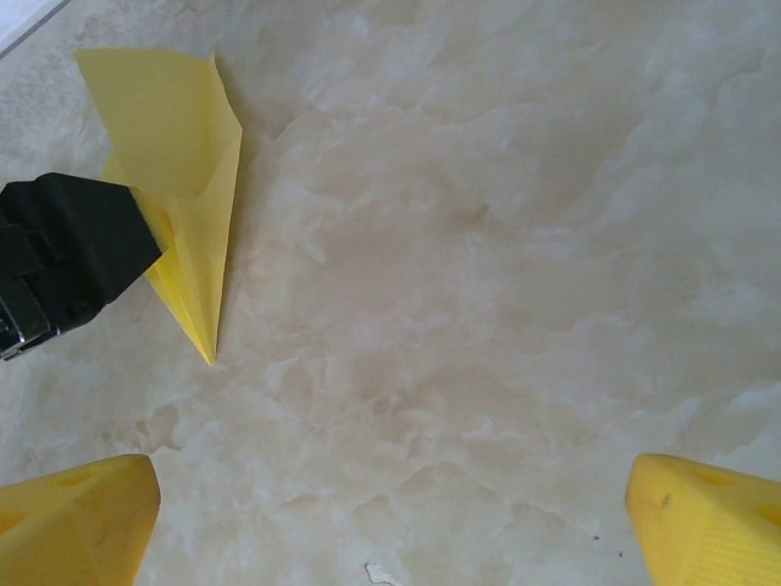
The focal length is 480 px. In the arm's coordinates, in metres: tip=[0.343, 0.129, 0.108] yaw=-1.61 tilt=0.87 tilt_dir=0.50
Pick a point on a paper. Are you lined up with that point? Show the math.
Paper: pixel (161, 100)
Spot straight below the gripper: (531, 456)
Error right in the picture ≈ -0.208 m
Error up in the picture ≈ 0.212 m
Picture right, in the arm's axes = (cos(yaw), sin(yaw)) = (cos(-1.61), sin(-1.61)) = (-0.039, -0.999)
Picture up, in the arm's axes = (-sin(yaw), cos(yaw)) = (0.999, -0.039)
Move = error right · picture right + error up · picture up = -0.208 · (-0.039, -0.999) + 0.212 · (0.999, -0.039) = (0.220, 0.200) m
New position = tip + move = (0.343, 0.129) + (0.220, 0.200) = (0.563, 0.329) m
Distance to move = √(0.220² + 0.200²) = 0.297 m
Lined up (within 0.02 m)? 0.297 ≥ 0.02, so no
